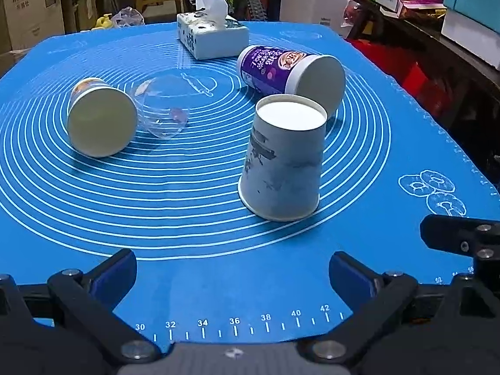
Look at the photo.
To be at the tissue box at (206, 39), must the white cup at (279, 181) go farther from the camera or closer to it?
Answer: farther
Is the white cup at (279, 181) under 0.1 metres across?
Answer: Yep
Looking from the white cup at (279, 181) in the image, is the tissue box at (206, 39) up or down?
Answer: up
